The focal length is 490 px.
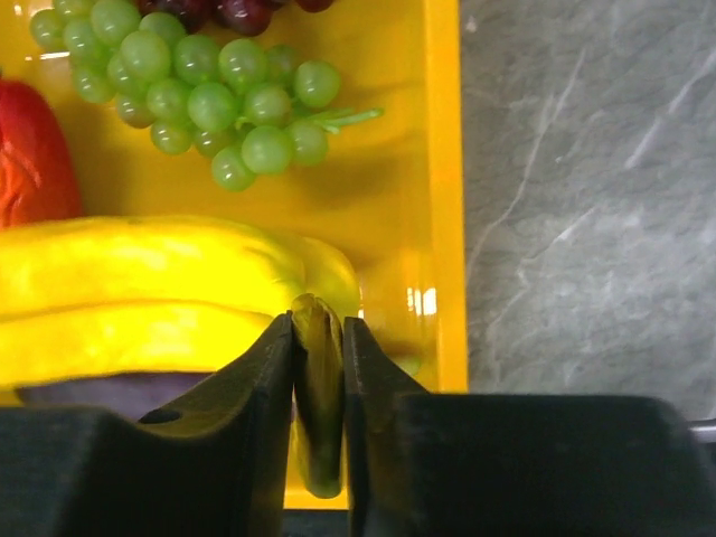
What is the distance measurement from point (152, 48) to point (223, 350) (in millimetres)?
118

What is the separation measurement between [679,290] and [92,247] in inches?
10.68

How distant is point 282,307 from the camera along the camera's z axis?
0.584 ft

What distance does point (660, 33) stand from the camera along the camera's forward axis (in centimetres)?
21.7

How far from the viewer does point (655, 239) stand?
0.788 feet

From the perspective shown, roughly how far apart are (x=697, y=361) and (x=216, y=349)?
0.241m

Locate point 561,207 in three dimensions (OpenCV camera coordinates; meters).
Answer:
(0.098, -0.030, 0.239)

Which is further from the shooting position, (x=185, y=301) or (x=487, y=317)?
(x=487, y=317)

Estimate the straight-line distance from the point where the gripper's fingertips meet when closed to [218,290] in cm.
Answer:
5.7

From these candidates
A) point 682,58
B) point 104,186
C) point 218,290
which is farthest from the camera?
point 104,186

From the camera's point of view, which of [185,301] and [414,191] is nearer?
[185,301]

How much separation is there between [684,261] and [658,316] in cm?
3.0

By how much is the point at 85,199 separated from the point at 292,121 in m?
0.132

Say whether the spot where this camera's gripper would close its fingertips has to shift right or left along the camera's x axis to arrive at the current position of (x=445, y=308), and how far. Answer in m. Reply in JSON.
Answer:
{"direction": "right", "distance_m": 0.046}

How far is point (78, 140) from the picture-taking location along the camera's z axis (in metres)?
0.240

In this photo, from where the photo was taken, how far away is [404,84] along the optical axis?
0.735 feet

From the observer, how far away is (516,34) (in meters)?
0.220

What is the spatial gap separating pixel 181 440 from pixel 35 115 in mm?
221

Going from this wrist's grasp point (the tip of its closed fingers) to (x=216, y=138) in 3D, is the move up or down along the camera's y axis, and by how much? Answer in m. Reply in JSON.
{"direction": "up", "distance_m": 0.073}

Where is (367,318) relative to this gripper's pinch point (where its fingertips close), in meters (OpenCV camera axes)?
(0.016, 0.008, 0.109)

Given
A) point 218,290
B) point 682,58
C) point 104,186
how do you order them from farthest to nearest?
point 104,186 > point 682,58 > point 218,290

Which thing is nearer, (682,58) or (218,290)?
(218,290)

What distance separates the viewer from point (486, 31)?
0.722ft

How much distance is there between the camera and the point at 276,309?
0.179m

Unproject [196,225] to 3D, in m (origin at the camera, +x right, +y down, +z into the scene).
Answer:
(-0.064, -0.017, 0.190)

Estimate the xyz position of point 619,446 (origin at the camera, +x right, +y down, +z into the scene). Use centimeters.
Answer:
(1.7, 1.2, 3.2)

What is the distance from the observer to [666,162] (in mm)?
231
